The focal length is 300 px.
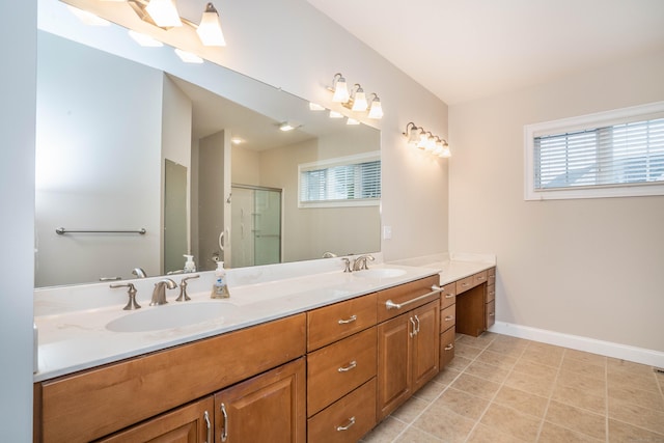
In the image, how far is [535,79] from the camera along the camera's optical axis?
9.68ft

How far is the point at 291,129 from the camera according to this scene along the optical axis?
192 cm

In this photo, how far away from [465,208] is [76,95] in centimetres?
351

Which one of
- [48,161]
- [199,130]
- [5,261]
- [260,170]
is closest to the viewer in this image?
[5,261]

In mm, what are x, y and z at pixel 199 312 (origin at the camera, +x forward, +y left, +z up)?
(1269, 565, -390)

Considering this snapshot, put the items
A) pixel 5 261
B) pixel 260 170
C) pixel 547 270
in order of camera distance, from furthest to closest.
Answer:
pixel 547 270, pixel 260 170, pixel 5 261

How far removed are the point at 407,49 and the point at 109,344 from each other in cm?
273

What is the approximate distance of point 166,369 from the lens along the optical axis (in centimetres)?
84

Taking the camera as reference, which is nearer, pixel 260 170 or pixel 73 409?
pixel 73 409

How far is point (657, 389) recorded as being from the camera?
2129 mm

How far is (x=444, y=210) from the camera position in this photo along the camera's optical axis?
3.55 meters

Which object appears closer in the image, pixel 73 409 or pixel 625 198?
pixel 73 409

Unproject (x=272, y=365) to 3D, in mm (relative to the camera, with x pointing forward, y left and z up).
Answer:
(1101, 221, -535)

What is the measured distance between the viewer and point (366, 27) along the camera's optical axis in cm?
220

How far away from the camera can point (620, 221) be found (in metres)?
2.66

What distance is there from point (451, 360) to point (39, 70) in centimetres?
291

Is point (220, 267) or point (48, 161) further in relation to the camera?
point (220, 267)

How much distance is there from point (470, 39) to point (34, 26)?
263cm

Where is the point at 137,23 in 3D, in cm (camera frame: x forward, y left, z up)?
(125, 82, 83)

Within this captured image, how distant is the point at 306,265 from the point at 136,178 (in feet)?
3.58

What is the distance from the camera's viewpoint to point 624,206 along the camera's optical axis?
2643 mm

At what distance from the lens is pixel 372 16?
81.7 inches

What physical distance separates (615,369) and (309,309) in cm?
283
